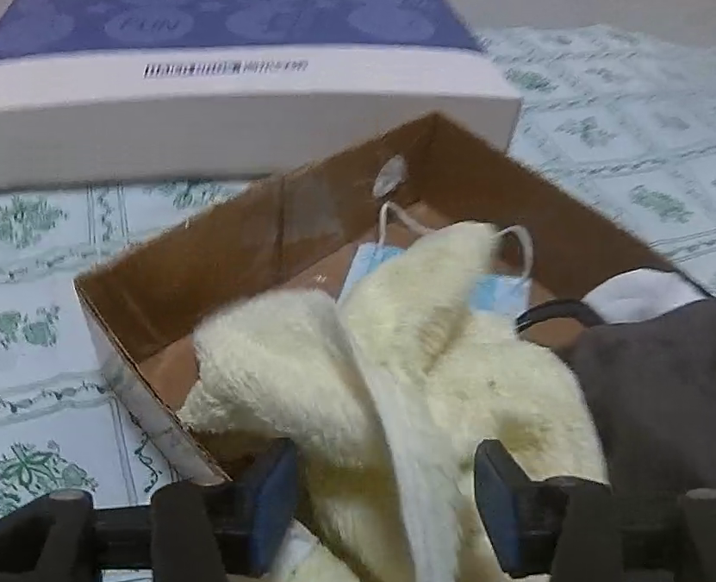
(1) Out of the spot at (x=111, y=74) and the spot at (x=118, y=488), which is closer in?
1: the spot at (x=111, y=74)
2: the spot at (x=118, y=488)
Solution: 2: the spot at (x=118, y=488)
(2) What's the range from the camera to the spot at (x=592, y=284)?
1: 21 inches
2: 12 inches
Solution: 2: 12 inches
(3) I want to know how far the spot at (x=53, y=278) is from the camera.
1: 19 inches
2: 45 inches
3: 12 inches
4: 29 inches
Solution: 3: 12 inches
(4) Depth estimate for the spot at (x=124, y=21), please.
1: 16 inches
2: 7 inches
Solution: 1: 16 inches
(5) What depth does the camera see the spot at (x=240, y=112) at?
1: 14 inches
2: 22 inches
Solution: 1: 14 inches
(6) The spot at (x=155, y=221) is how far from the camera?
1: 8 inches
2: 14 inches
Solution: 2: 14 inches
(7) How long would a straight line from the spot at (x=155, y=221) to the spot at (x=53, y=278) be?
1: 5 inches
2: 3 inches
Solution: 2: 3 inches
